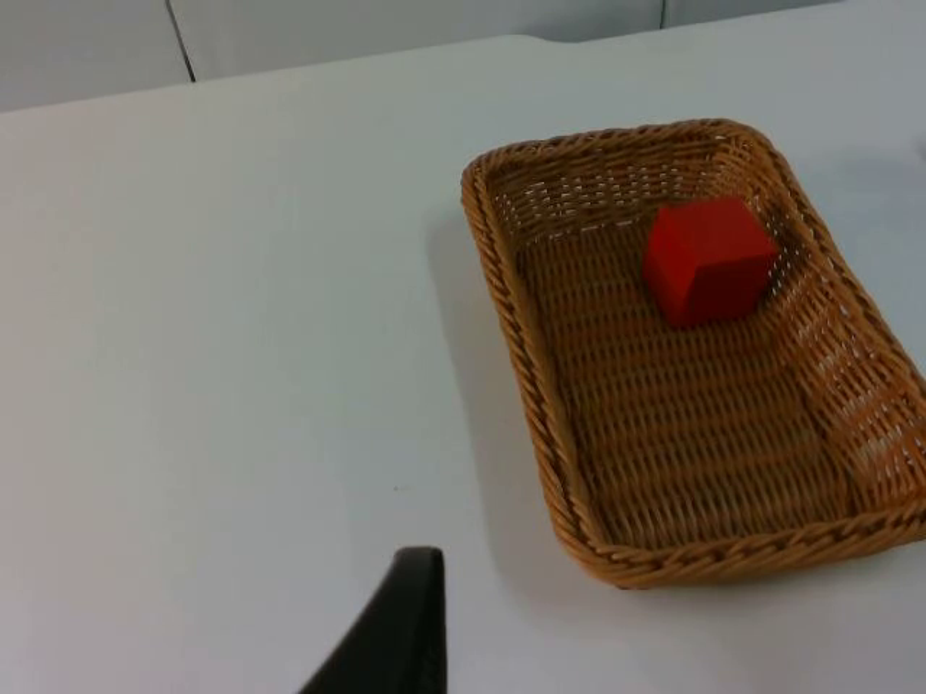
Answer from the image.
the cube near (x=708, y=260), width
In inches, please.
3.0 inches.

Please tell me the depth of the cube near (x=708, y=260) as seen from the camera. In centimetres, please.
46.8 centimetres.

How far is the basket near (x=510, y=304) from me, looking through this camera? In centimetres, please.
45.7 centimetres.

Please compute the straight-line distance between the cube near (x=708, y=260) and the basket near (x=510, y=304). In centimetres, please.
10.8 centimetres.

